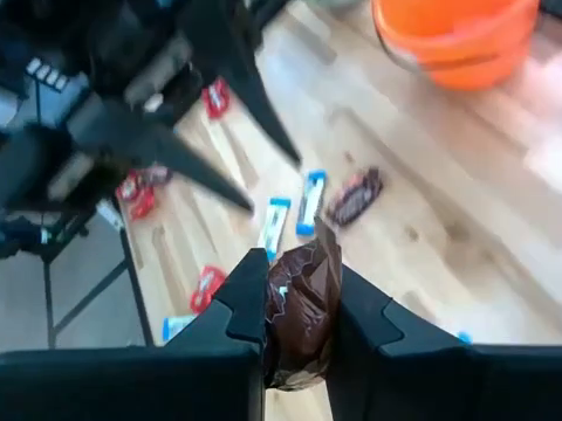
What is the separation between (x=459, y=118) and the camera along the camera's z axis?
0.470m

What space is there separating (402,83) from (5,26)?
0.475 meters

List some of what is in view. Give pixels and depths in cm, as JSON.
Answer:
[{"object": "wrapper", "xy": [300, 322], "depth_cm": 8.2}]

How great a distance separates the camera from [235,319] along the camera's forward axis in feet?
0.219

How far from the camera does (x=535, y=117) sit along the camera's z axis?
424 mm

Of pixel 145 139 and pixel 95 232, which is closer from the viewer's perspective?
pixel 145 139

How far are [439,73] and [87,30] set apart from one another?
383 millimetres

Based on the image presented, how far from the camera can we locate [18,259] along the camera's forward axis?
10.020ft

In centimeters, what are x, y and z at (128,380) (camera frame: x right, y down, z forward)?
(-1.4, 1.5, 3.3)

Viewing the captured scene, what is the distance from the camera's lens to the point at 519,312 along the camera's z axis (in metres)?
0.377

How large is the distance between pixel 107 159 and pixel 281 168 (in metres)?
0.428

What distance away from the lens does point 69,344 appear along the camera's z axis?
7.419ft

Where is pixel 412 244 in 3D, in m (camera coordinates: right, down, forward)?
(0.155, 0.041, 0.455)

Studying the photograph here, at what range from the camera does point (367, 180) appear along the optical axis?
0.496 m

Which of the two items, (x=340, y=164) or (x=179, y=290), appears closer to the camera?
(x=340, y=164)

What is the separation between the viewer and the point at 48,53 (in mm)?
173

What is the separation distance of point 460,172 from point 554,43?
6.90 inches

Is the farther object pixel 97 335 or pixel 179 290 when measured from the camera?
pixel 97 335
